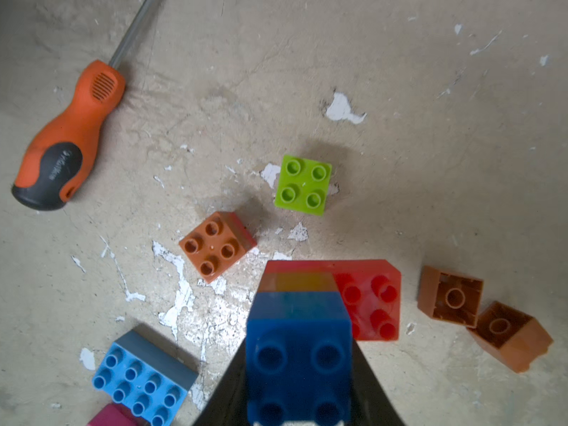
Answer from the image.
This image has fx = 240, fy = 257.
Of point x=20, y=117 and point x=313, y=373, the more distant from the viewpoint is point x=20, y=117.
In the real scene, point x=313, y=373 and point x=15, y=61 are separated by 30.9 cm, point to point.
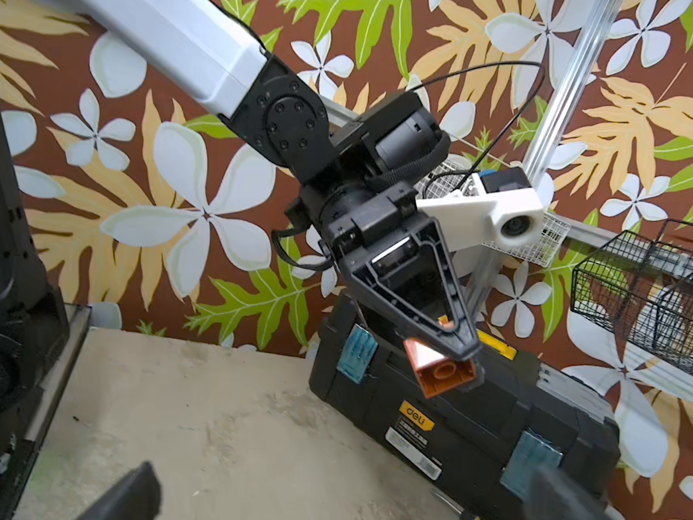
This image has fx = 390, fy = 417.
Of point x=270, y=182 and point x=234, y=93, the more distant from the viewpoint is point x=270, y=182.
In the real scene, point x=112, y=369 and point x=378, y=38 are separated by 60.3 cm, point to point.
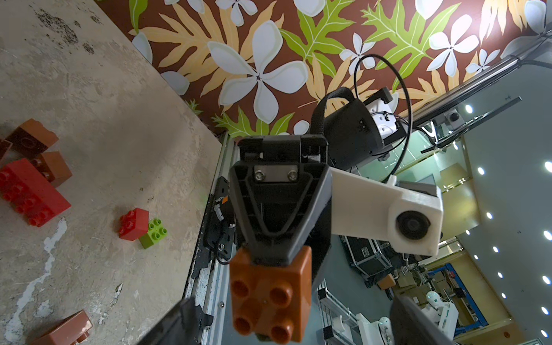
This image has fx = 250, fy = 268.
Of point x=27, y=156 and point x=154, y=7, the more distant from the viewpoint is point x=154, y=7.
In the real scene, point x=154, y=7 and point x=57, y=259 are separated by 57.1 cm, point to point.
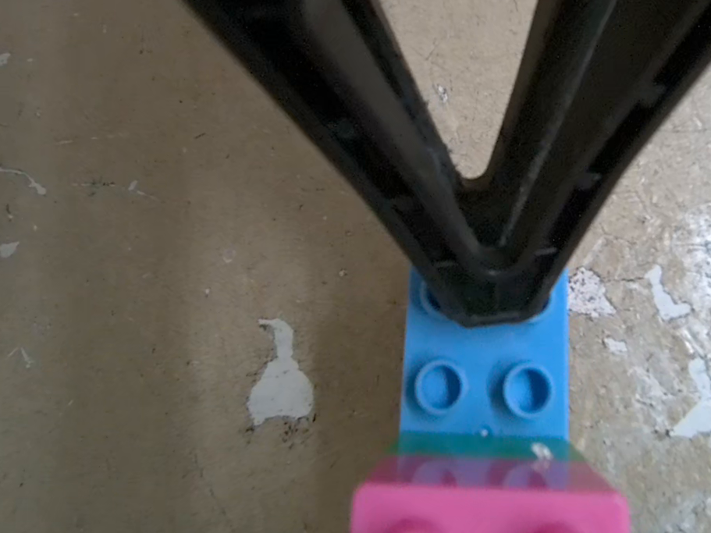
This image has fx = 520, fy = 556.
Of point x=456, y=503 and point x=168, y=243, the more distant from the viewpoint is point x=168, y=243.
In the real scene, point x=162, y=188 and point x=456, y=503 are separated by 16.8 cm, point to point.
